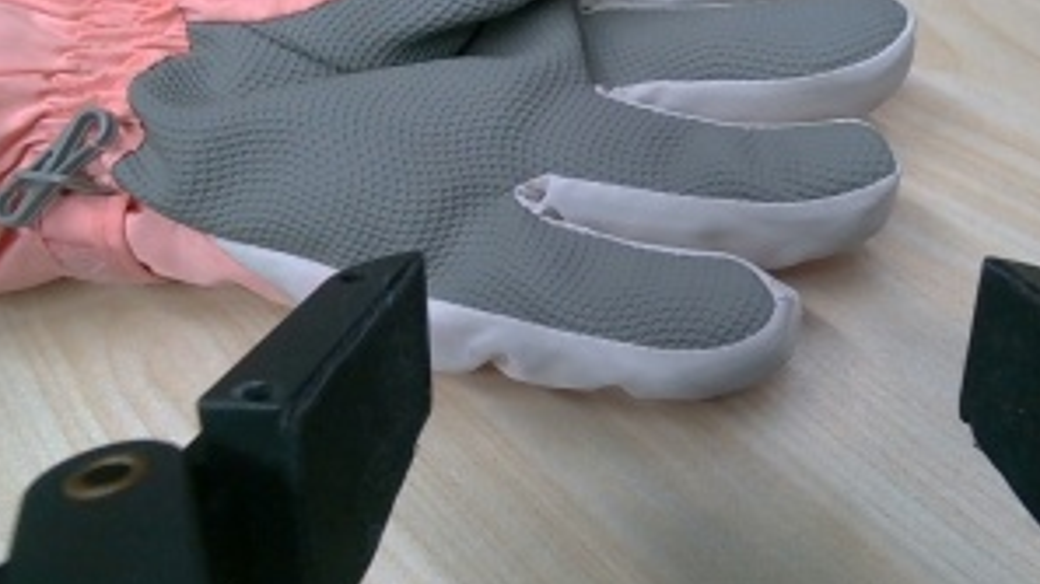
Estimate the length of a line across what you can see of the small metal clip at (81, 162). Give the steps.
True size ~ 2.5 cm
Endpoints: (16, 226), (117, 129)
Apparent size = sqrt((117 - 16)**2 + (226 - 129)**2) = 140 px
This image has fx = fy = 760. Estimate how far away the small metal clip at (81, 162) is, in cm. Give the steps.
Distance from the camera = focal length * true size / apparent size = 760 * 2.5 / 140 = 13.6 cm
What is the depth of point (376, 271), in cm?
8.9
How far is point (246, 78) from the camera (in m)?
0.15
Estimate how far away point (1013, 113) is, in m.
0.17
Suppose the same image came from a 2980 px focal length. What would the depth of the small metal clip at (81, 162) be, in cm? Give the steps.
Distance from the camera = focal length * true size / apparent size = 2980 * 2.5 / 140 = 53.2 cm
